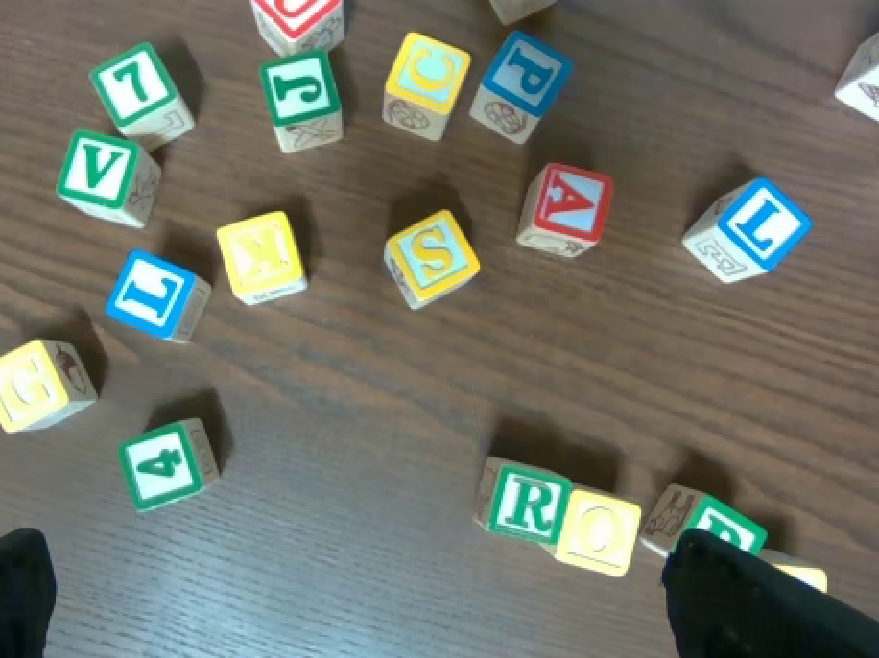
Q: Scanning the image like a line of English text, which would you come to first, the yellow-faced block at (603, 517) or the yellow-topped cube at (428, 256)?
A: the yellow-topped cube
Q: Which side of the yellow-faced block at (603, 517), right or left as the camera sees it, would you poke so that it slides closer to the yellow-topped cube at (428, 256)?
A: right
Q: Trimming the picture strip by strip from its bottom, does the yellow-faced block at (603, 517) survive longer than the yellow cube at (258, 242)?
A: no
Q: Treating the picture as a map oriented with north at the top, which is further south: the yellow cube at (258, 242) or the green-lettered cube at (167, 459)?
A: the green-lettered cube
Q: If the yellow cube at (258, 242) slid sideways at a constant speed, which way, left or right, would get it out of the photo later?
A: right
